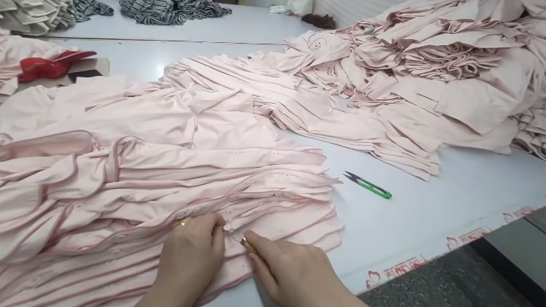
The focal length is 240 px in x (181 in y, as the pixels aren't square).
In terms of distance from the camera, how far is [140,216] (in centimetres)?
38.4

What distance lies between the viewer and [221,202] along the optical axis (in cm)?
41.3

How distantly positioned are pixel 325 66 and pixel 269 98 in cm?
45.9

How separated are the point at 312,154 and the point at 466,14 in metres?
0.698

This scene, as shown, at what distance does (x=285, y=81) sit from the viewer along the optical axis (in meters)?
0.644

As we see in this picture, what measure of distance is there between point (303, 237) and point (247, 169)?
17.0cm

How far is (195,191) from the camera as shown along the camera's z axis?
0.414 metres

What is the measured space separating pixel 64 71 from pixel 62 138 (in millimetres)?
505

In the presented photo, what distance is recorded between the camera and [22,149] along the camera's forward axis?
1.132ft

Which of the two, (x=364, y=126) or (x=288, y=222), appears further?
(x=364, y=126)

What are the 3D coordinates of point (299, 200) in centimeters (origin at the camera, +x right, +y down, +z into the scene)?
(4.6, 10.7, 46.5)

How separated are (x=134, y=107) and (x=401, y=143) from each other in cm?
66.8

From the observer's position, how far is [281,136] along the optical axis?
0.593m

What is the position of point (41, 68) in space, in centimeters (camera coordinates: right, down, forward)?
(-65.2, -30.8, 57.0)

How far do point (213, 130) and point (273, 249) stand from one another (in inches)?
12.63

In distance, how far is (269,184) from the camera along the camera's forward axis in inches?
18.06

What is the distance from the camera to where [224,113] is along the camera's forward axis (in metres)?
0.571

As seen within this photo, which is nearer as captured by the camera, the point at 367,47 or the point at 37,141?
the point at 37,141

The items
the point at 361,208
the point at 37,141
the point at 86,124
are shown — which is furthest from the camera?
the point at 361,208

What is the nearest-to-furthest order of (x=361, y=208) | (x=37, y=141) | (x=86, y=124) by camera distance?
(x=37, y=141)
(x=86, y=124)
(x=361, y=208)

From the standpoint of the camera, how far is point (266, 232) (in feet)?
1.394

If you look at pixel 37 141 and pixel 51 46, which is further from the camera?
pixel 51 46

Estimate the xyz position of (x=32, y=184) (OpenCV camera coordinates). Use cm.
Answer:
(-30.1, 5.1, 29.7)
